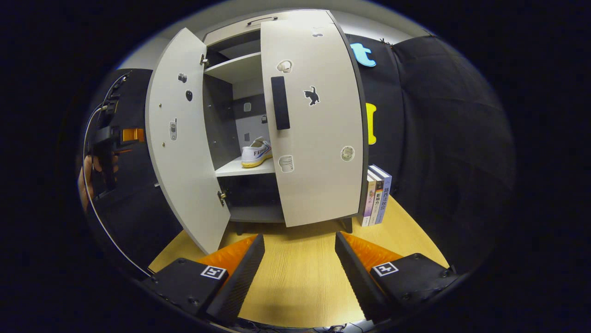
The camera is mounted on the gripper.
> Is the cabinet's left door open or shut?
Open
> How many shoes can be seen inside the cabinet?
There is one shoe visible inside the cabinet.
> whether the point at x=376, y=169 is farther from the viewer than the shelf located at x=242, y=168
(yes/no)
yes
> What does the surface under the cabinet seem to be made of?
It seems to be made of light-coloured wood.
